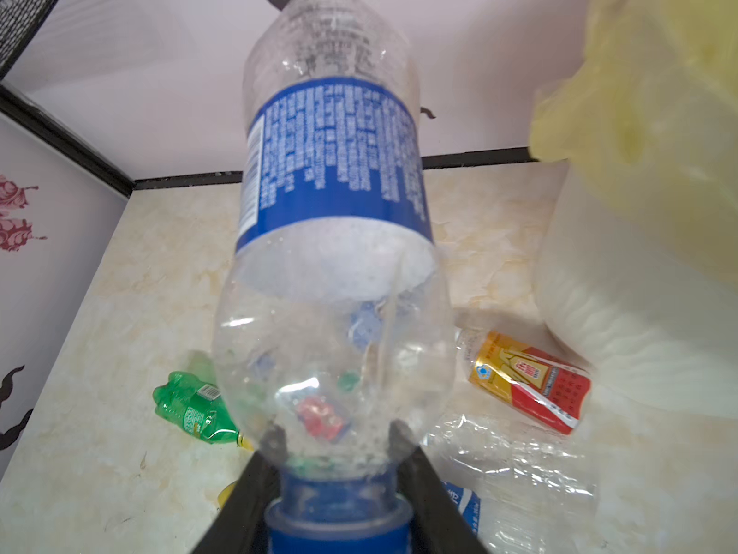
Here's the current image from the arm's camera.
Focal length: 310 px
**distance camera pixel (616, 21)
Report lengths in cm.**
14.3 cm

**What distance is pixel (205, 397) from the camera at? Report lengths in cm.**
38.0 cm

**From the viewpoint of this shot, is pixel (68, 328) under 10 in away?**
Nope

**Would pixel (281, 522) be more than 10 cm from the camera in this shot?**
Nope

